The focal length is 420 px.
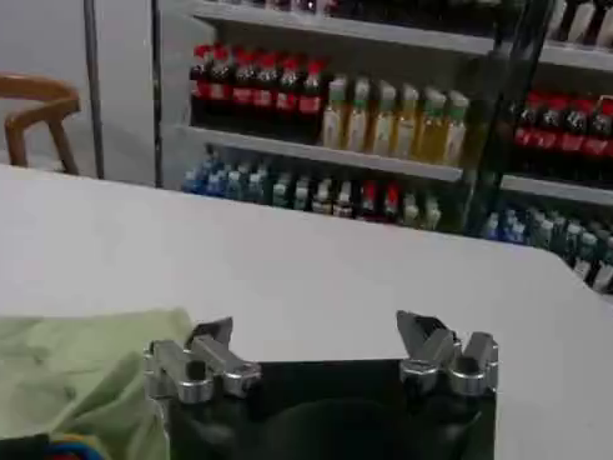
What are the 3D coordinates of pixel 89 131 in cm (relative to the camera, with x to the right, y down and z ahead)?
(-104.9, -47.2, 199.8)

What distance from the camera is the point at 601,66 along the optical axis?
1.101m

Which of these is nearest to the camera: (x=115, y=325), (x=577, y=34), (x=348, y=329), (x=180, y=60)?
(x=115, y=325)

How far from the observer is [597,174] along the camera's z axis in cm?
124.1

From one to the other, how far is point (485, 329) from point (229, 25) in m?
1.460

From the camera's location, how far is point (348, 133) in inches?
50.12

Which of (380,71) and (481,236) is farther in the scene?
(380,71)

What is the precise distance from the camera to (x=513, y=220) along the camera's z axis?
134.0cm

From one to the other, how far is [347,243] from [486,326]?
0.192 m

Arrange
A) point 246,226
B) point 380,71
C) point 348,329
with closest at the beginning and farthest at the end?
1. point 348,329
2. point 246,226
3. point 380,71

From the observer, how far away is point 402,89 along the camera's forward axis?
1.255 meters

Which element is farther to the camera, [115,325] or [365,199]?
[365,199]

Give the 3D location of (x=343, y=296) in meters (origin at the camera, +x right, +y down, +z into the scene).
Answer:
(0.036, 0.065, 0.401)

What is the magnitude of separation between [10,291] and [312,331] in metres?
0.257

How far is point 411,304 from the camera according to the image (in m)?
0.403

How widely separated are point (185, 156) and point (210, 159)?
215mm

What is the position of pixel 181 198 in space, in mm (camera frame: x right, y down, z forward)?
(-176, -45, 584)

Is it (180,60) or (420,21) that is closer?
(420,21)

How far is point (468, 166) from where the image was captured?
3.985ft

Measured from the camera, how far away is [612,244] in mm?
1283

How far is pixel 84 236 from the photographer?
1.469ft

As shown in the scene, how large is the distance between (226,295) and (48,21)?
205.4cm

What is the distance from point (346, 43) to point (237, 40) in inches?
15.59
